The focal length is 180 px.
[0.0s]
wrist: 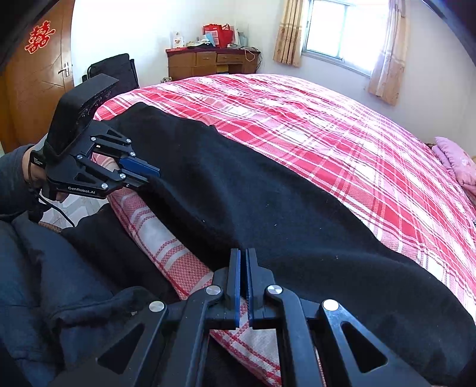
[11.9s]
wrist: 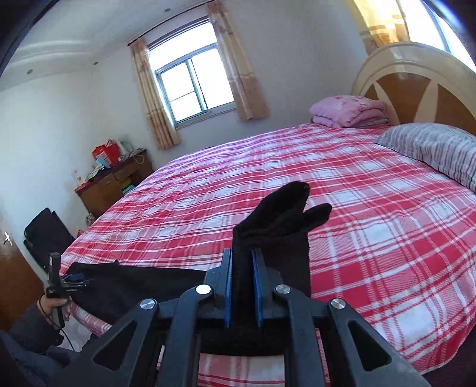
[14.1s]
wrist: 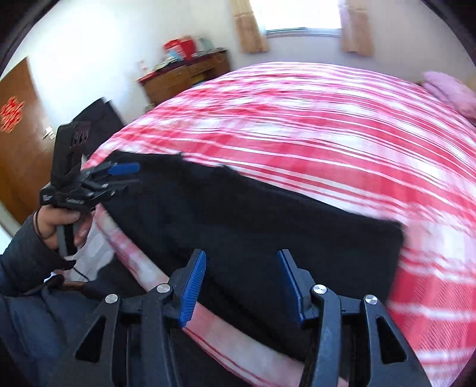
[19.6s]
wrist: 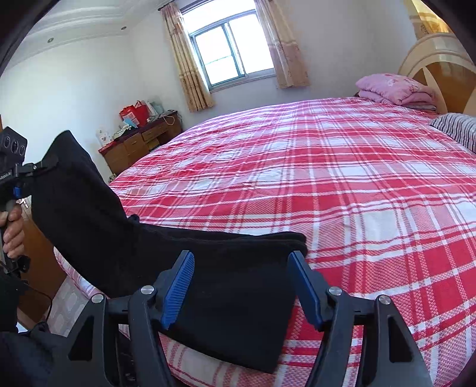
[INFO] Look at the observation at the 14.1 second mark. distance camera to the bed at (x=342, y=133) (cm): 30
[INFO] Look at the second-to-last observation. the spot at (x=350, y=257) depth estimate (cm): 16
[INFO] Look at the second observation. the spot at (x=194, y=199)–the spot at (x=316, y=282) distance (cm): 54
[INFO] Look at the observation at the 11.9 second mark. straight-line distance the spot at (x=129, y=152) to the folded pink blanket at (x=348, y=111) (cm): 296
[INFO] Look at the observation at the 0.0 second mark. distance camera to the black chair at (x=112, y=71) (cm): 119
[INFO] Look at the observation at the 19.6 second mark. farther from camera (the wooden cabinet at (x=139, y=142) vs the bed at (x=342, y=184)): wooden cabinet
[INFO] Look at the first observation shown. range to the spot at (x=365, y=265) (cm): 14
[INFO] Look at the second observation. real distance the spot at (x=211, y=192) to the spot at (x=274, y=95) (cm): 207
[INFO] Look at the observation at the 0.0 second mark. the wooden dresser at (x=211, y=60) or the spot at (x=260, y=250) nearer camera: spot at (x=260, y=250)
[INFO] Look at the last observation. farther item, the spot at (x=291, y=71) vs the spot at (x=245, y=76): spot at (x=245, y=76)
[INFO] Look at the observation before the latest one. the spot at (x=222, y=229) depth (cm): 22
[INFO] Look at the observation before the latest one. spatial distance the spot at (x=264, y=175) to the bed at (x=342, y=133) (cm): 19
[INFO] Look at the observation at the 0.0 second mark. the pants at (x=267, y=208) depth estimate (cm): 19
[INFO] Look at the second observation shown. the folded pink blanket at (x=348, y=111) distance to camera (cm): 97
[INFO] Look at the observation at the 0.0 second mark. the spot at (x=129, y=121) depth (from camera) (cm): 31
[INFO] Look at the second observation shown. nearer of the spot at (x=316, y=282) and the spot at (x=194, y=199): spot at (x=316, y=282)
